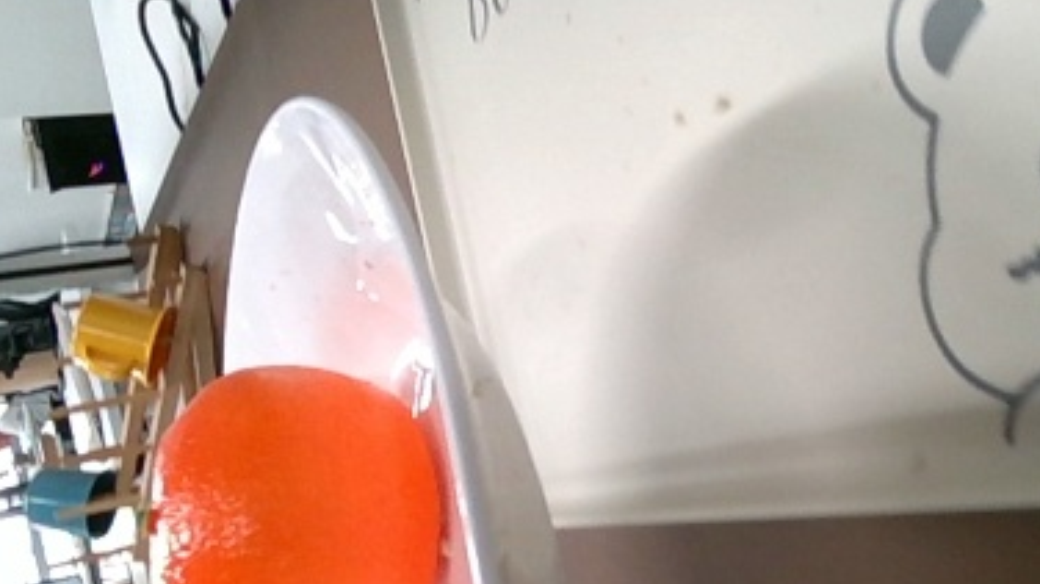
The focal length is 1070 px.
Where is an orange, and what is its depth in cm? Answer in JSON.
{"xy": [297, 510], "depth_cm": 20.0}
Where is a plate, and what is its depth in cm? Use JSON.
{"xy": [327, 289], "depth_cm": 24.2}
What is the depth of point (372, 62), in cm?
49.8
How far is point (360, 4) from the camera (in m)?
0.495
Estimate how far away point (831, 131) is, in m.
0.247
